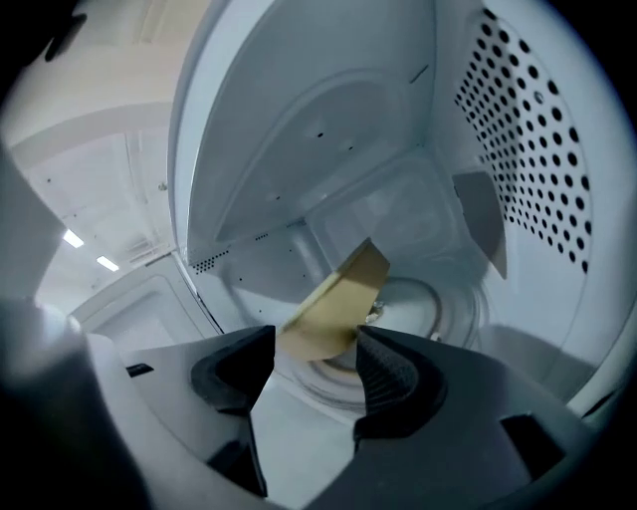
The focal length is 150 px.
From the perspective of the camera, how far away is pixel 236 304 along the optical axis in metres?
0.208

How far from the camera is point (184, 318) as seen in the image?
15.6 centimetres

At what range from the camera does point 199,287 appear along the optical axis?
17.5cm

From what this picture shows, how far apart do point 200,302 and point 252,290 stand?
0.271 feet

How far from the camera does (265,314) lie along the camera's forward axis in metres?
0.241

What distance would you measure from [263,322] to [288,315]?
4.9 cm

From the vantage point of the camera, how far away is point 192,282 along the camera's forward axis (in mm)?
171

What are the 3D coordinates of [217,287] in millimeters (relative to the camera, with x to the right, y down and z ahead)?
(-143, 50, 192)

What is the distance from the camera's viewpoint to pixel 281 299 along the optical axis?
27.0 centimetres

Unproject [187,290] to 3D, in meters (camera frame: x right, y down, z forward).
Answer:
(-0.175, 0.051, 0.165)

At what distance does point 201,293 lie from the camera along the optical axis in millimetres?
176

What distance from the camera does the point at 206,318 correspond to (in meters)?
0.173

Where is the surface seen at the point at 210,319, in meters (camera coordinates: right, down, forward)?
(-0.149, 0.094, 0.176)

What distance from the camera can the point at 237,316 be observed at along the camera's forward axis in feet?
0.665
